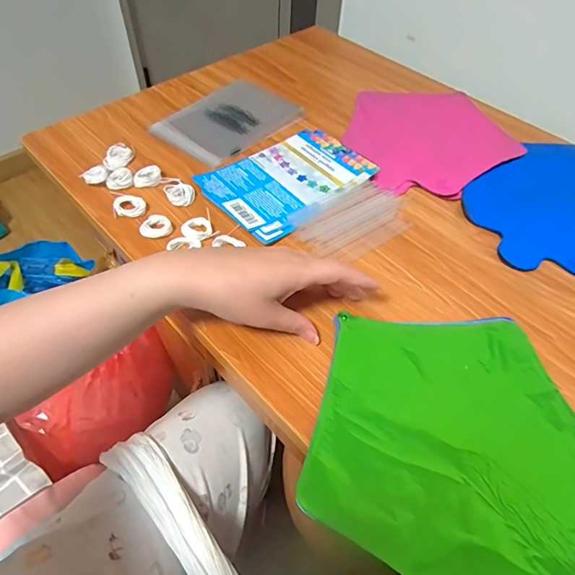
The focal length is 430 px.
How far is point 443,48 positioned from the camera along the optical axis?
1.112 metres

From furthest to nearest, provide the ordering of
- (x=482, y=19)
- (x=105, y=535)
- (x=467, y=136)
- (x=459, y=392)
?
(x=482, y=19) → (x=467, y=136) → (x=105, y=535) → (x=459, y=392)

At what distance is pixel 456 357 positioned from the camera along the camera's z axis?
37.4 cm

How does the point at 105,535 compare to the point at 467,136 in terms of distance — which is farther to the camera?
the point at 467,136

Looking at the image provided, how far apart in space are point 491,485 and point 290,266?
22.1 centimetres

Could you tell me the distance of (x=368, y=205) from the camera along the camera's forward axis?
0.487 metres

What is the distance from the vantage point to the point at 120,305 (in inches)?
12.77

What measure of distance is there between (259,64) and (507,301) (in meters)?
0.525

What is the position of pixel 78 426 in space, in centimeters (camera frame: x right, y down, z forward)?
(-31.7, 21.0, 64.4)

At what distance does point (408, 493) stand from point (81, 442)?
0.559 metres

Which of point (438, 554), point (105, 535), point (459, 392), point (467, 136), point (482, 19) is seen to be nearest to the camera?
point (438, 554)

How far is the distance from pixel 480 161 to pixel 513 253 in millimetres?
157

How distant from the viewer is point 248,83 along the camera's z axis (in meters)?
0.639

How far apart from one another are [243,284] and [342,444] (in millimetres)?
144

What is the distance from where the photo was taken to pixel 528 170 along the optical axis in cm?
54.0

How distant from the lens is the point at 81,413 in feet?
2.064

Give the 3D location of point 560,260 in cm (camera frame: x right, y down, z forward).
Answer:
(29.0, -2.9, 45.1)

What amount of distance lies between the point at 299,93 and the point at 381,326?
421mm

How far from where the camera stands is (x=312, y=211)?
1.574 feet

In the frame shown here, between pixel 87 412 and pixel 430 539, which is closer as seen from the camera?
pixel 430 539

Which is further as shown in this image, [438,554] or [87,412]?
[87,412]

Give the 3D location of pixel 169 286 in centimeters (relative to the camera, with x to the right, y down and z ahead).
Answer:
(-8.9, -0.1, 32.2)

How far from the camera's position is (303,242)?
45.3cm
